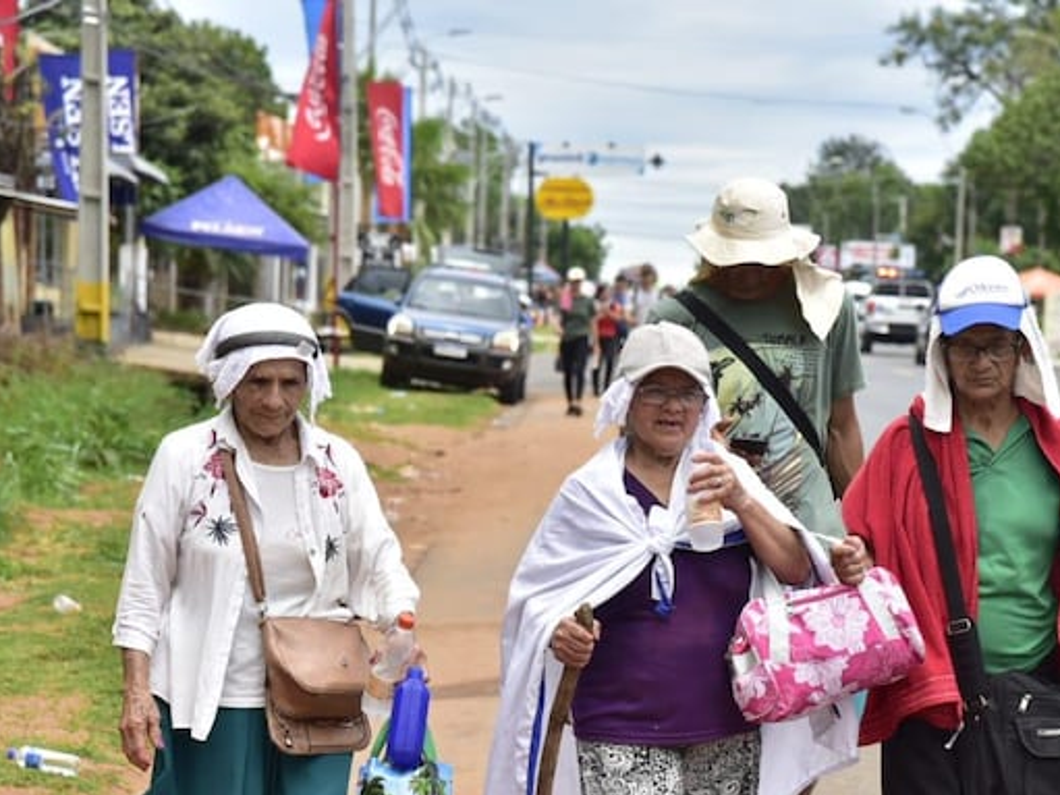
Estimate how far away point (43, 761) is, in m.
8.445
